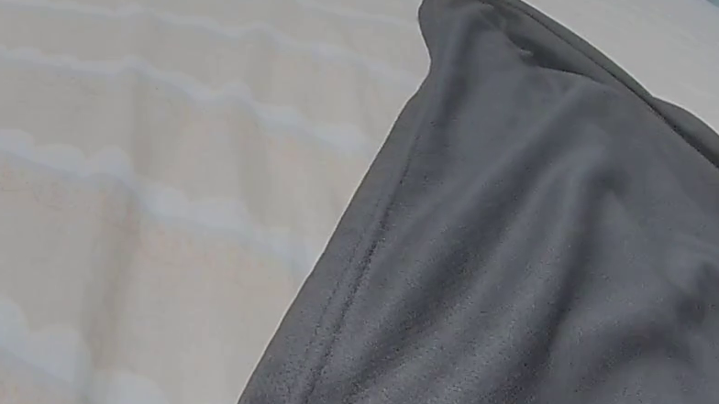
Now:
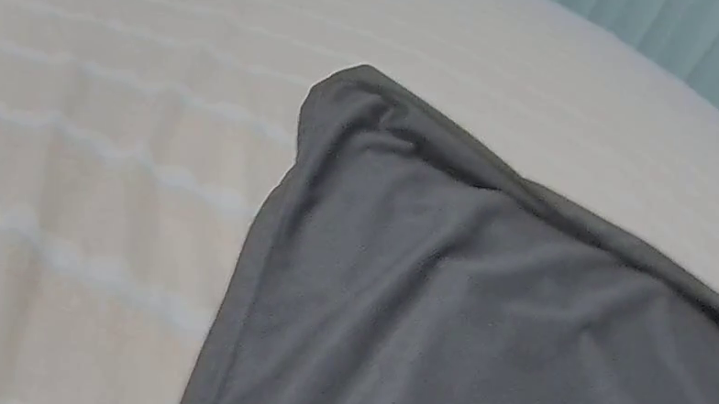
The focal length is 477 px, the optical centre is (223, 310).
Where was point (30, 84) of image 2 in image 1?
[101, 36]
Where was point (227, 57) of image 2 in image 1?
[309, 0]
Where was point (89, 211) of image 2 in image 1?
[188, 152]
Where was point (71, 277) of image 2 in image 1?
[177, 223]
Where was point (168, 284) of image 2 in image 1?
[292, 227]
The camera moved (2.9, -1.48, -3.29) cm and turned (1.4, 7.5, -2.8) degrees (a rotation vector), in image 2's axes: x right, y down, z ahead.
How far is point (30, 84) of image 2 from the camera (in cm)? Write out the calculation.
Match in image 1: (101, 36)
Lens distortion: too large to triangulate
Estimated depth ≈ 29.0 cm
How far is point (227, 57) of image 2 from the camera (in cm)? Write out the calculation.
Match in image 1: (309, 0)
Lens distortion: too large to triangulate
Estimated depth ≈ 34.9 cm
